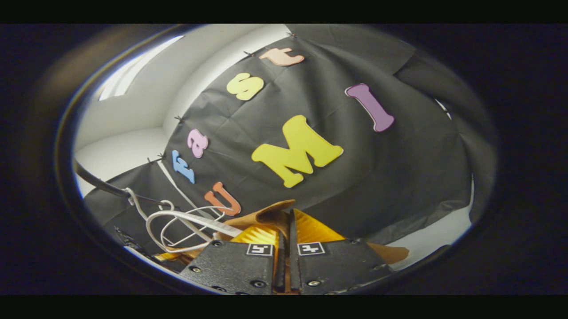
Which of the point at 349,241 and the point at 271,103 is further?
the point at 271,103

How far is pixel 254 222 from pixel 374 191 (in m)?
0.691

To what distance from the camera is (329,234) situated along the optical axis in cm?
9.2

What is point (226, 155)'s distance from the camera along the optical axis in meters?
0.664

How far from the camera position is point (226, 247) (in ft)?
0.221

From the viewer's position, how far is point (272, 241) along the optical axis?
87 millimetres

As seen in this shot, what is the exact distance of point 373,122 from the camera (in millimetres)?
429

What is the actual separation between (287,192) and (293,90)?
1.859ft

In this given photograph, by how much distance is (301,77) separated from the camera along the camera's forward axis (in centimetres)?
42.2

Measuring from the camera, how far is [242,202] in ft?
2.544

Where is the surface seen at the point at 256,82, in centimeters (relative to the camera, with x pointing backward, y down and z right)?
(-47.9, -46.8, -13.1)

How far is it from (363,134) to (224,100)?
27.09 inches

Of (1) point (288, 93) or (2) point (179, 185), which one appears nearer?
(1) point (288, 93)

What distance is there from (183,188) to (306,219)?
942 millimetres

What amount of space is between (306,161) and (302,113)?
241mm

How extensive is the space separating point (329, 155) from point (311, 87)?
1.132 feet

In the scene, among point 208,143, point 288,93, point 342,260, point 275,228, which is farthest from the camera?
point 208,143

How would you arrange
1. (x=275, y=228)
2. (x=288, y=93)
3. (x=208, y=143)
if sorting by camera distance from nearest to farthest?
1. (x=275, y=228)
2. (x=288, y=93)
3. (x=208, y=143)

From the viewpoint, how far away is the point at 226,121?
59.7cm

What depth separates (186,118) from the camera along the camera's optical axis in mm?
629

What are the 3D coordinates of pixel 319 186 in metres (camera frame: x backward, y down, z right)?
(-0.649, 0.091, 0.175)

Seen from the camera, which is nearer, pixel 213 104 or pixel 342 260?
pixel 342 260

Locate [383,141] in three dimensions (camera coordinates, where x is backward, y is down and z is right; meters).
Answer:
(-0.448, -0.143, 0.436)
